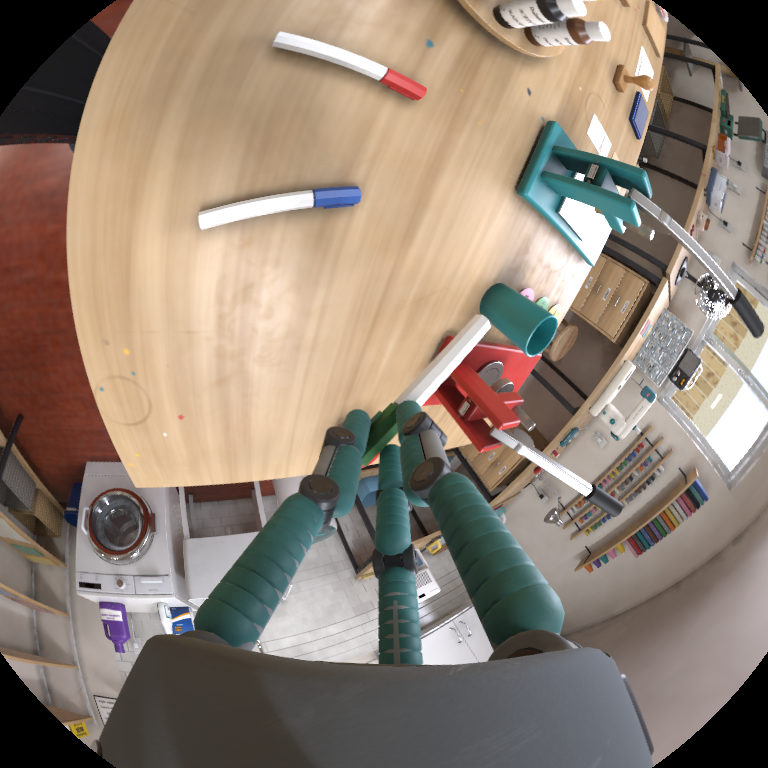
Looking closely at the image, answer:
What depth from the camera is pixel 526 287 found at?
0.41m

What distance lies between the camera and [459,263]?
323 millimetres

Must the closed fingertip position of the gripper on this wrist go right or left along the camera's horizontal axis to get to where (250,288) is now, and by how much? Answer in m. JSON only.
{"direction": "left", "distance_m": 0.128}

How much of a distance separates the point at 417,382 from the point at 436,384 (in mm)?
13

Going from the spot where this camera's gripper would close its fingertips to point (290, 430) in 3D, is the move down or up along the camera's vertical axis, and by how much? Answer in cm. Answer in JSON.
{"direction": "down", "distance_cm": 3.6}

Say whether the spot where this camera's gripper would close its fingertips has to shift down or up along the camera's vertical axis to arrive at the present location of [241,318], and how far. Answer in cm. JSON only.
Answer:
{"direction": "up", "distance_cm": 9.7}

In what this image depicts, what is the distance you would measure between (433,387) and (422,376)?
0.01 metres

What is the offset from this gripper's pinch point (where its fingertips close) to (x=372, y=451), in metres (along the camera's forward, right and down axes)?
(0.003, -0.008, 0.009)

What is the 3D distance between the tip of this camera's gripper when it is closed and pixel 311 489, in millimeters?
78

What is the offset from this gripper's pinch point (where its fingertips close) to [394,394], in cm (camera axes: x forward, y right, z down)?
(27.6, 1.5, -1.5)

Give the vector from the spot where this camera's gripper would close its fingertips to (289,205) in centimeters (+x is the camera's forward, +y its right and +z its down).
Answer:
(2.7, -7.9, -17.8)

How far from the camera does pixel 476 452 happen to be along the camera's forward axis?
2.06 m

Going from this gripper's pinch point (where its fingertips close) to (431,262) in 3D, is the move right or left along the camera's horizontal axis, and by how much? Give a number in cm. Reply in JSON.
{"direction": "right", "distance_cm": 5.4}

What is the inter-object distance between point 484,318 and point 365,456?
0.13 meters

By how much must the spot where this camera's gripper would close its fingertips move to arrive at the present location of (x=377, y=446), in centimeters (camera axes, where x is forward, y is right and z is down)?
(0.5, -0.5, 0.6)

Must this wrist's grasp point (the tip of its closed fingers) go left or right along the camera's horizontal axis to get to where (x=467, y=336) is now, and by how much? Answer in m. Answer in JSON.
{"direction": "right", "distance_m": 0.059}

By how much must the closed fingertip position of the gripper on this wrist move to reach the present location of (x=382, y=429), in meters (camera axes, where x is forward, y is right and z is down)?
(0.006, -0.002, -0.004)

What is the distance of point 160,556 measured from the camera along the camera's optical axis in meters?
0.91

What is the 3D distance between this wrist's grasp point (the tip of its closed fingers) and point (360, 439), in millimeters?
29

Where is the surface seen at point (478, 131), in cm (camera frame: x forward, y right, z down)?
(20.6, 10.2, -27.3)
